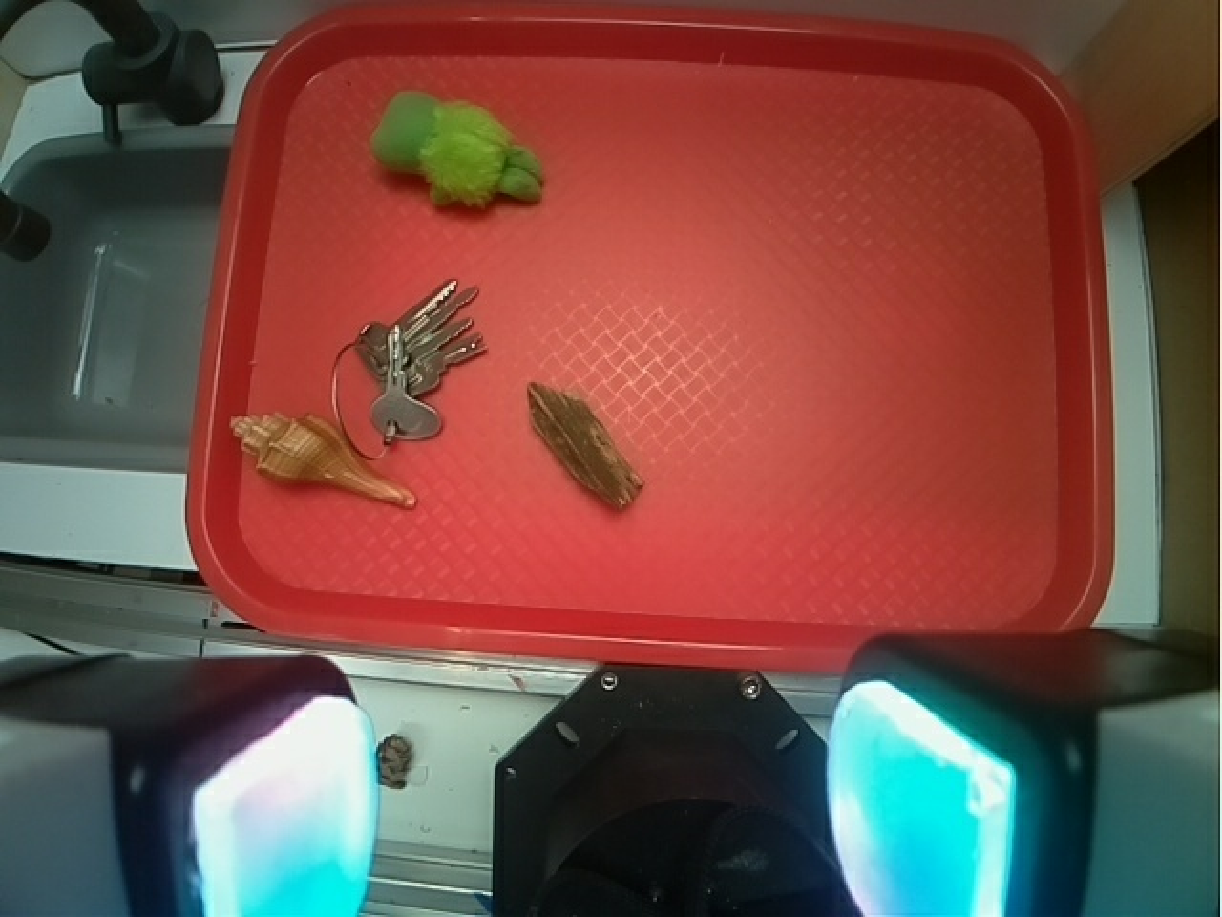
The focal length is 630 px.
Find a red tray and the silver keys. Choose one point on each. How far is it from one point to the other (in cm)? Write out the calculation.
Red tray: pixel (860, 287), depth ~ 29.3 cm
Silver keys: pixel (411, 356), depth ~ 29.2 cm
Offset in the image plane ~ 21.3 cm
Depth offset = 29.3 - 29.2 = 0.1 cm
Distance = sqrt(offset in the image plane**2 + depth offset**2) = sqrt(21.3**2 + 0.1**2) = 21.3 cm
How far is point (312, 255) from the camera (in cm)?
30.7
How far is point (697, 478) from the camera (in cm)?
28.8
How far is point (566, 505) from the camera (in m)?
0.29
